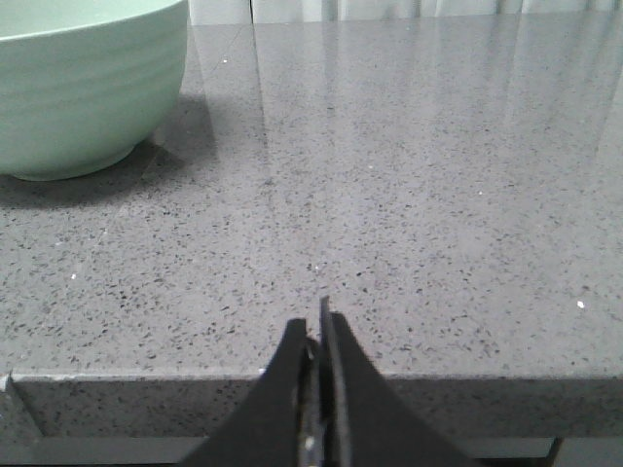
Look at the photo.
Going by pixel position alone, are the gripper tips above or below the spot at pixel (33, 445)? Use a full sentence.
The gripper tips appear above the spot at pixel (33, 445) in the photo.
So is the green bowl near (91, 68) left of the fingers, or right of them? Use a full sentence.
To bring the tool in line with the green bowl near (91, 68), nudge it left.
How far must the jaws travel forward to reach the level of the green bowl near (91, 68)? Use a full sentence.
Projected onto the approach axis, the distance from the fingertips to the green bowl near (91, 68) comes to 0.158 m.
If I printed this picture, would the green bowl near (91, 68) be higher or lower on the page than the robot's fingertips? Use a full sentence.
In the picture, the green bowl near (91, 68) appears higher than the robot's fingertips.
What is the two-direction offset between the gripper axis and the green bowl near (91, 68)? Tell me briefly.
You'd move 0.114 m left and 0.058 m up.
